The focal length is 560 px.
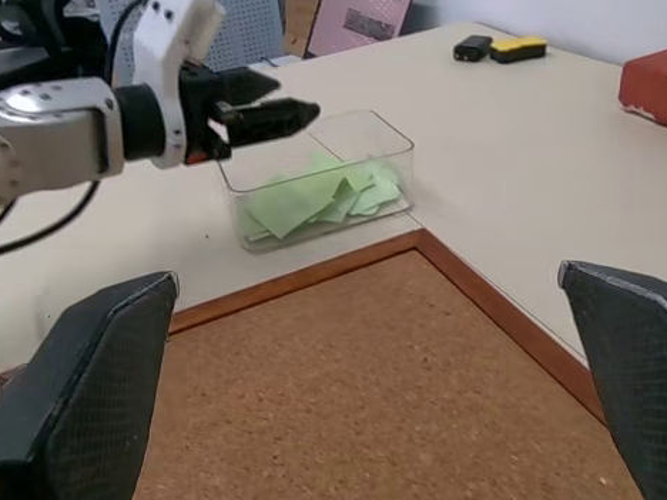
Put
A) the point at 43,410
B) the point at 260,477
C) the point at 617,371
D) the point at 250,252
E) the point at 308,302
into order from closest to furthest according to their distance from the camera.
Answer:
the point at 43,410 → the point at 617,371 → the point at 260,477 → the point at 308,302 → the point at 250,252

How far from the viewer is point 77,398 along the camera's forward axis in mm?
63

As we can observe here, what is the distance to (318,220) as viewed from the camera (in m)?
0.442

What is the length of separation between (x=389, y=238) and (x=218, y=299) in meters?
0.138

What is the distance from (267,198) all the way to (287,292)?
0.089 m

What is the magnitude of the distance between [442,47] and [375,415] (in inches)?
25.55

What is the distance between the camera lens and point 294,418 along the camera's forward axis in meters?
0.282

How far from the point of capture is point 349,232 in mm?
433

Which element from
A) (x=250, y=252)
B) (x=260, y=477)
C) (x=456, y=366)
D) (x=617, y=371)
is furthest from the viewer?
(x=250, y=252)

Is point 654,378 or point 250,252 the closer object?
point 654,378

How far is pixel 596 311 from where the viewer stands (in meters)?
0.093

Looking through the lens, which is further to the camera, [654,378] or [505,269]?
[505,269]

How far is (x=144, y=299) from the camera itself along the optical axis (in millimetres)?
85

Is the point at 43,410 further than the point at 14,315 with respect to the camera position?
No

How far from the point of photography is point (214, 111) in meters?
0.363

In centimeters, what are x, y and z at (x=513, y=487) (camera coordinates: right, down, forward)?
(7.6, 10.1, 24.4)

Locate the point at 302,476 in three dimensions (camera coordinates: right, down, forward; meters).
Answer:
(-0.014, 0.102, 0.256)

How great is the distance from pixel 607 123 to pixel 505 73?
17.9 centimetres

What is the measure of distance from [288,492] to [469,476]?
3.12 inches

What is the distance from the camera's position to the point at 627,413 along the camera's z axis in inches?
3.30

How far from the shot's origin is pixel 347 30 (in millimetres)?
1185

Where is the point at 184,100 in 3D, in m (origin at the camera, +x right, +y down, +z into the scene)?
(-0.094, -0.095, 0.349)

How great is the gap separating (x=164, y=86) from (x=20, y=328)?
0.192 meters
